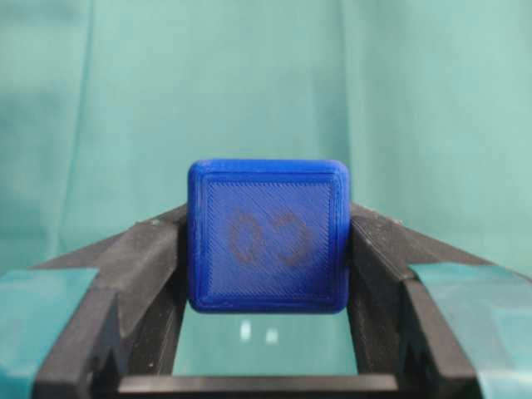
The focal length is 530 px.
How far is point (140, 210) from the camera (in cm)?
43.7
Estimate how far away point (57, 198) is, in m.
0.44
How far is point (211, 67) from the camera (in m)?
0.48
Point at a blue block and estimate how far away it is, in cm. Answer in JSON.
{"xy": [268, 220], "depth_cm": 13.9}
